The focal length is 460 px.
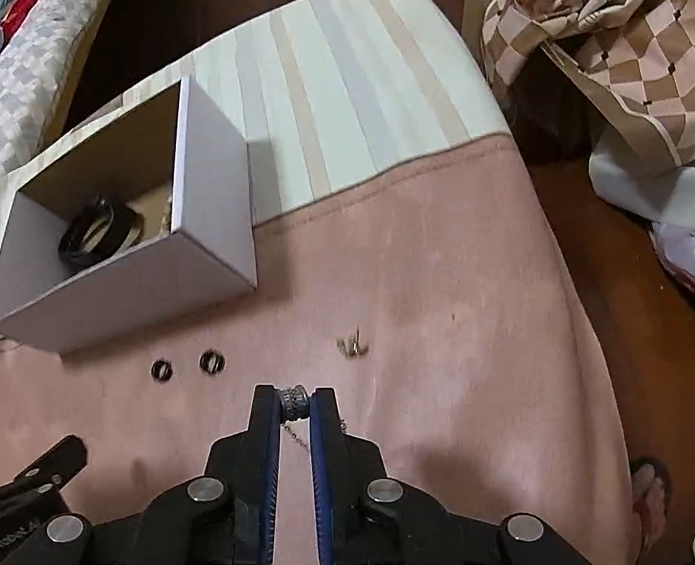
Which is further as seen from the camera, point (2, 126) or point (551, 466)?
point (2, 126)

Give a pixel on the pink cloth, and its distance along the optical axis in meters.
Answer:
(444,374), 0.195 meters

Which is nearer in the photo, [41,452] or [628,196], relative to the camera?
[41,452]

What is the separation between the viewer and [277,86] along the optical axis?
0.312 m

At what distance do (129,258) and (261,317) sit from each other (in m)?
0.077

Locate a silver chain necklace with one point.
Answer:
[296, 437]

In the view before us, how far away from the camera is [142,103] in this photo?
0.250 metres

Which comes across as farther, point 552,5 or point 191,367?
point 552,5

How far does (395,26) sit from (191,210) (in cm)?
20.4

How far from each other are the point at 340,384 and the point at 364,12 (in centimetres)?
26.8

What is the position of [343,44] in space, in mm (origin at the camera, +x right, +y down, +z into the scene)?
(1, -174, 302)

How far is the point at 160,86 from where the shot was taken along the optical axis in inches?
14.65

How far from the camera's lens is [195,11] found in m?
1.397

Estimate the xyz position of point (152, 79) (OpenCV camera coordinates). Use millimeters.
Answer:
(-183, -198, 380)

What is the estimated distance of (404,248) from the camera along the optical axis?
22.6 centimetres

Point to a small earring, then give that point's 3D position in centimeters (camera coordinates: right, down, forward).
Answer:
[351, 347], at (0.2, 3.1, 21.5)

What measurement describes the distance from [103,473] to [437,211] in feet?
0.811

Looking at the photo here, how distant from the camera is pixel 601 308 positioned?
57.8 centimetres

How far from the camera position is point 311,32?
0.321m

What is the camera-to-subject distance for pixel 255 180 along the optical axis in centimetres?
28.2
